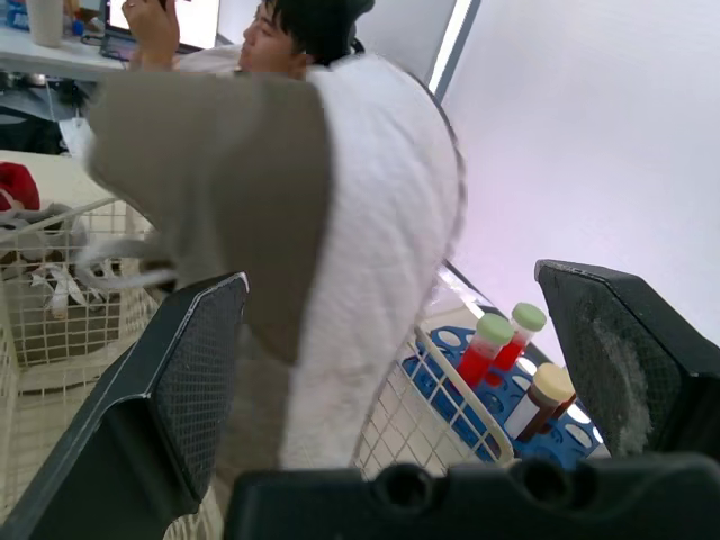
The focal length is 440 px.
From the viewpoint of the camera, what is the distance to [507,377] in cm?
45.9

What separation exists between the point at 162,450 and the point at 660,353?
0.244ft

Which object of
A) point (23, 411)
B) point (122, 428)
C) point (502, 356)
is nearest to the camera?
point (122, 428)

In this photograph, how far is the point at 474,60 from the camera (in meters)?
0.89

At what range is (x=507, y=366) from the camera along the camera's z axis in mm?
464

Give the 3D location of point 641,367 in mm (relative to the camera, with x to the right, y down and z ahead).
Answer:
(44, 15, 66)

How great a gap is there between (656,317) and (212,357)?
0.08 meters

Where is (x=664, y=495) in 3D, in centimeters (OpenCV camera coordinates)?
(3.2, 2.4, 4.5)

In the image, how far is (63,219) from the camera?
0.36 m

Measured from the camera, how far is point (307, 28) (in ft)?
2.71

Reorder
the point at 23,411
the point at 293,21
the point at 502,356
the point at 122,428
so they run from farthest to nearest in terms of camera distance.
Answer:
the point at 293,21, the point at 502,356, the point at 23,411, the point at 122,428

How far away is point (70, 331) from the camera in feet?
1.22

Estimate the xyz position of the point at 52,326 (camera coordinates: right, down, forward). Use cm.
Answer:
(-25.6, 4.8, 36.1)

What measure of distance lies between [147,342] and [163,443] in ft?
0.05

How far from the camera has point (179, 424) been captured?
66 mm

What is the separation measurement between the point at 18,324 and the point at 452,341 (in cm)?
41.4

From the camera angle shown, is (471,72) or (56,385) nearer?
(56,385)

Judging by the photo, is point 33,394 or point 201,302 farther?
point 33,394

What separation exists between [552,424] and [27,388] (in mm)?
461

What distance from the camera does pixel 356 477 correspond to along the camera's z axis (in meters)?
0.06

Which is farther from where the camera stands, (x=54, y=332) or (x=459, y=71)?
(x=459, y=71)

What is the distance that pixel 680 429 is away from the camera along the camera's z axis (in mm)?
61

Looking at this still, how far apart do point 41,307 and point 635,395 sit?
413 millimetres
